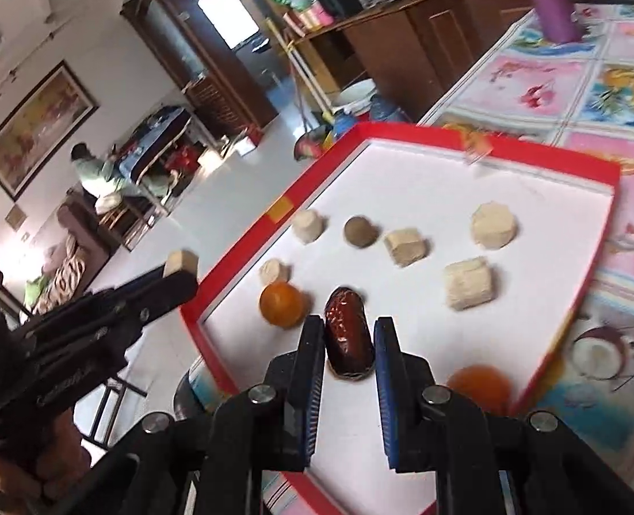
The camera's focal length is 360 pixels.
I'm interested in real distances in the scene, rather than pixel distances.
Query: What's the spatial distance between the spot at (128, 186) and the spot at (52, 337)? Answer in a sentence.
Result: A straight line from the spot at (128, 186) to the spot at (52, 337) would be 3.67 meters long.
Query: For this image, determine the depth of the spot at (128, 186). Answer in a sentence.
Result: The depth at the spot at (128, 186) is 3.27 meters.
Query: Work out which of the spot at (52, 337) and the spot at (233, 173) is closer to the camera. Answer in a sentence.
Result: The spot at (52, 337) and the spot at (233, 173) differ in depth, and the closer of them is the spot at (52, 337).
Query: Does the spot at (241, 156) or the spot at (76, 326) sit farther from the camera? Answer in a sentence.
Result: Between the spot at (241, 156) and the spot at (76, 326), the greater distance from the camera belongs to the spot at (241, 156).
Query: What is the depth value of the spot at (306, 143)? Answer in a sentence.
Result: In camera coordinates, the spot at (306, 143) has a depth of 2.27 meters.
Query: The spot at (241, 156) and the spot at (233, 173): distance? Answer in a sentence.
Result: As the crow flies, the spot at (241, 156) to the spot at (233, 173) is 0.30 meters.
Query: Looking at this photo, what's the depth of the spot at (570, 80)? Answer in a sentence.
Result: The range from the camera to the spot at (570, 80) is 0.27 meters.
